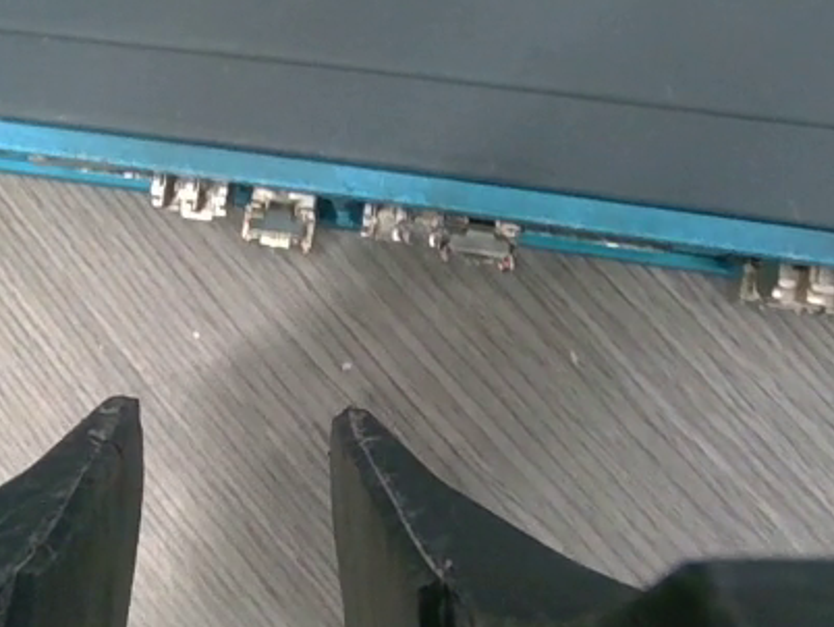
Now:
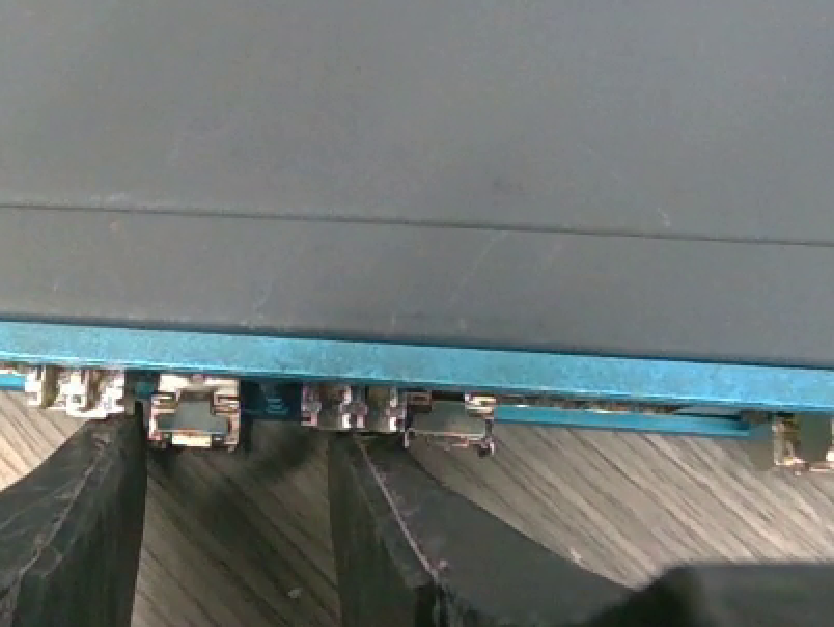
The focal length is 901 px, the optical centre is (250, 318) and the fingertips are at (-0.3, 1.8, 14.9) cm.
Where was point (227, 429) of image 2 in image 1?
[303, 234]
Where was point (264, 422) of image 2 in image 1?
[333, 231]
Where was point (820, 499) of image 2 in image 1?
[785, 330]
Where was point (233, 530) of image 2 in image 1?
[301, 312]
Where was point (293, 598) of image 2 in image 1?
[345, 370]
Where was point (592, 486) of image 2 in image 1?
[596, 305]
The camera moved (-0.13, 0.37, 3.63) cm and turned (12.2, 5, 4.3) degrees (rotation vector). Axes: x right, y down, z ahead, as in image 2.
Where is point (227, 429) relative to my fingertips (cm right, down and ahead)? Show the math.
In image 1: (303, 234)
Lens distortion: small
With the camera's turn undone = (303, 234) rotated by (-12.2, -5, -4.3) degrees = (225, 426)
Disparity in y = 426 - 429 = -3 px, too small to triangulate
Estimated depth ≈ 12.9 cm
Right of the camera = (x - centre x) · depth / focal length = (227 - 250) · 12.9 / 901 = -0.3 cm
Down from the camera = (y - centre y) · depth / focal length = (429 - 318) · 12.9 / 901 = 1.6 cm
From the fingertips = (right, down, depth) - fingertips = (-0.3, 1.6, 12.9) - (-0.3, 1.8, 14.9) = (0.0, -0.2, -2.0) cm
Between the fingers? maybe
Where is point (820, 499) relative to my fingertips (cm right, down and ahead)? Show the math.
In image 1: (785, 330)
Lens distortion: small
With the camera's turn undone = (785, 330) rotated by (-12.2, -5, -4.3) degrees = (700, 483)
Disparity in x = 700 - 820 = -120 px
Pixels from centre = 700 - 250 = 450 px
Depth = (focal length · move right - pixels from centre · move ahead) / disparity = (901 · (-0.13) - 450 · 3.63) / (-120) = (-117.13 - 1633.5) / (-120) = -1750.63 / (-120) = 14.6 cm
Right of the camera ≈ 9.4 cm
Down from the camera ≈ 3.0 cm
From the fingertips = (right, down, depth) - fingertips = (9.4, 3.0, 14.6) - (-0.3, 1.8, 14.9) = (9.7, 1.2, -0.3) cm
Between the fingers? no
